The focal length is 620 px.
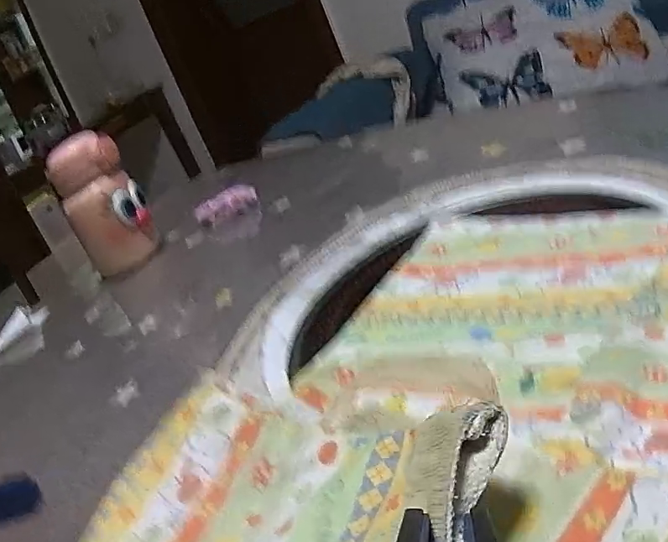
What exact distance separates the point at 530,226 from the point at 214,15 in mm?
2812

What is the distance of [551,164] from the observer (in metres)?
0.449

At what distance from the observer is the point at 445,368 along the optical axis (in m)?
0.279

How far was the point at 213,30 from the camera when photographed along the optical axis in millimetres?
2801

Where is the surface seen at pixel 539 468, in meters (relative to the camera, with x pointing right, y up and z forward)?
(0.069, -0.066, 0.195)

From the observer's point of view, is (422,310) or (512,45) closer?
(422,310)

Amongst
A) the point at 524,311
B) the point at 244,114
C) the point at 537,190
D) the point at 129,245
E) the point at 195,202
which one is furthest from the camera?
the point at 244,114

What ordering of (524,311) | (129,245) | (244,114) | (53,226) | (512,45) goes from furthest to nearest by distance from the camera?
(53,226), (244,114), (512,45), (129,245), (524,311)

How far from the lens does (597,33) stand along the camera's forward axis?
146.1 cm

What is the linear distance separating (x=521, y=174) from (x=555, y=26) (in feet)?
4.240

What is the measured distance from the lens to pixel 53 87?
321.6 centimetres

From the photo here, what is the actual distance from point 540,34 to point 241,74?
1648 millimetres

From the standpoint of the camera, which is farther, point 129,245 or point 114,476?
point 129,245

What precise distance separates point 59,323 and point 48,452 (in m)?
0.261

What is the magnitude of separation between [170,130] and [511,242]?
2.794 m

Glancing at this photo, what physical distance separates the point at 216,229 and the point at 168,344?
0.215 m

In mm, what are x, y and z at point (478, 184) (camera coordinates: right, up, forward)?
(108, 68, 464)

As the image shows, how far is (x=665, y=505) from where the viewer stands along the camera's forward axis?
0.161 meters

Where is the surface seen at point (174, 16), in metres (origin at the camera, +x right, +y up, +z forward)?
(-0.761, 1.177, 2.642)

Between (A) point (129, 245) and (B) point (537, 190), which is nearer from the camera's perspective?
(B) point (537, 190)

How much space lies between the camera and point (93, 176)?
612 millimetres

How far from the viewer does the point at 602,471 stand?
180 millimetres

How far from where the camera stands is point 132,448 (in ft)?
1.128
